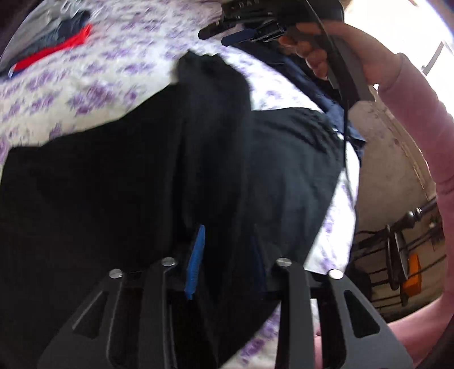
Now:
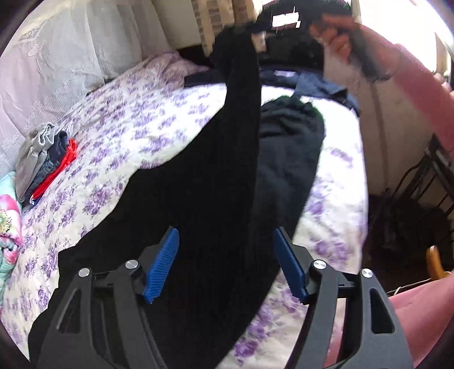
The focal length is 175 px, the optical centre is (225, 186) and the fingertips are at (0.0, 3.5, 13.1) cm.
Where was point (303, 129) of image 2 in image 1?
[329, 151]
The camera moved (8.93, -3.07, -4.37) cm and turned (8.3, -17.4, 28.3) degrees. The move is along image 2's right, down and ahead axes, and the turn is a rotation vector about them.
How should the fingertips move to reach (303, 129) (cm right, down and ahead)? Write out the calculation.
Same point in image 1: (329, 151)
Lens distortion: too large to triangulate
Depth by eye ≈ 27.4 cm
Right of the camera ≈ 13.6 cm
Down from the camera ≈ -10.2 cm
From the fingertips = (right, down, depth) - fingertips = (13.6, -10.2, 27.4) - (0.0, 3.5, 13.1) = (13.6, -13.7, 14.3) cm
Is that point where the fingertips would close? no
